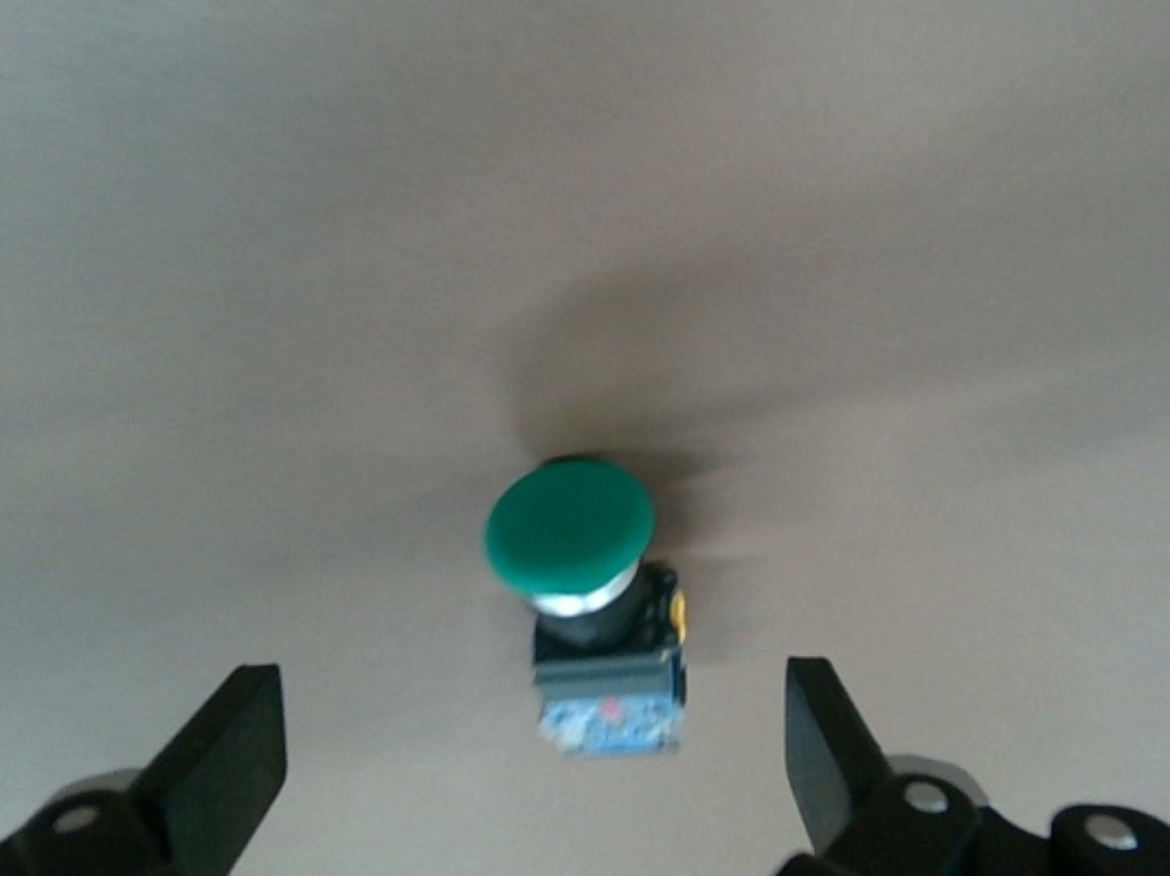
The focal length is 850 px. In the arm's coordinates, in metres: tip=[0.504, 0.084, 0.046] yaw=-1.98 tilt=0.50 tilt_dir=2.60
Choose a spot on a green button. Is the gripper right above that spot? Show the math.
Green button: pixel (576, 571)
Spot straight below the gripper: (553, 583)
Offset right in the picture ≈ 0.006 m
Offset up in the picture ≈ 0.002 m
Picture right, in the arm's axes = (cos(yaw), sin(yaw)) = (cos(-1.98), sin(-1.98)) = (-0.398, -0.917)
Picture up, in the arm's axes = (-sin(yaw), cos(yaw)) = (0.917, -0.398)
Move = offset right × picture right + offset up × picture up = 0.006 × (-0.398, -0.917) + 0.002 × (0.917, -0.398) = (-0.001, -0.006) m
Goal = tip + move = (0.504, 0.084) + (-0.001, -0.006) = (0.503, 0.078) m
Length of the move = √((-0.001)² + (-0.006)²) = 0.006 m
Lined up (within 0.02 m)? 0.006 < 0.02, so yes
